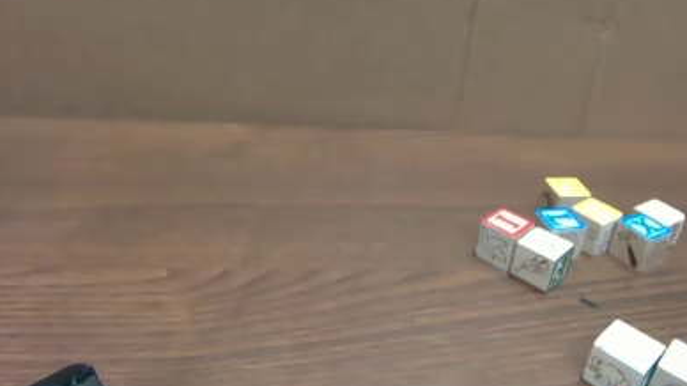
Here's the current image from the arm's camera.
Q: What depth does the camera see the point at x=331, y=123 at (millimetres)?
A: approximately 628 mm
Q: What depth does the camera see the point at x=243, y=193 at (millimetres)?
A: approximately 490 mm
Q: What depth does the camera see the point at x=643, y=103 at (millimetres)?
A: approximately 622 mm
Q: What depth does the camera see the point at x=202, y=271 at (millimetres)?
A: approximately 397 mm
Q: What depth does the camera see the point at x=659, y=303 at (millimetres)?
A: approximately 382 mm
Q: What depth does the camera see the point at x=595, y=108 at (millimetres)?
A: approximately 624 mm
